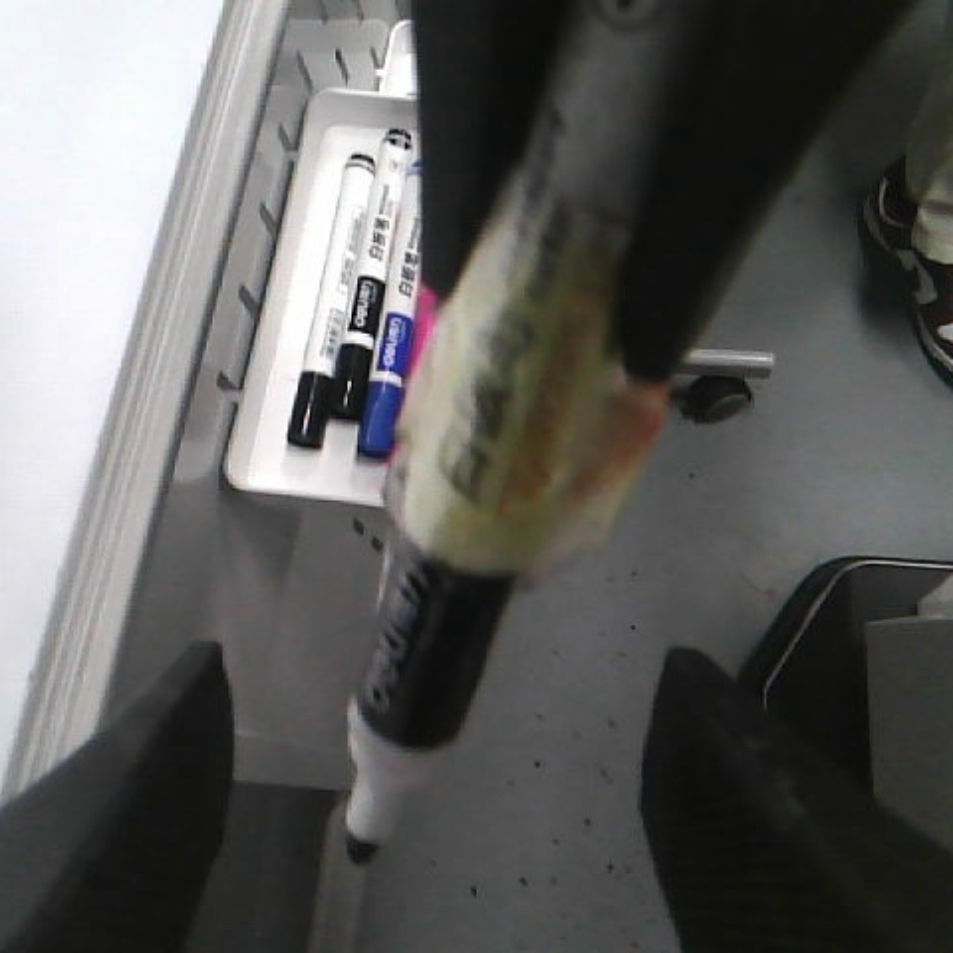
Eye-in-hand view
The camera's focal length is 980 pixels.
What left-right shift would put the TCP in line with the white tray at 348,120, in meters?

0.038 meters to the left

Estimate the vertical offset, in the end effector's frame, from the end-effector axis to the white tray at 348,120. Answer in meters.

0.049 meters up

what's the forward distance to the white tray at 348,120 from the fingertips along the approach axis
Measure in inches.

Approx. 15.4 inches

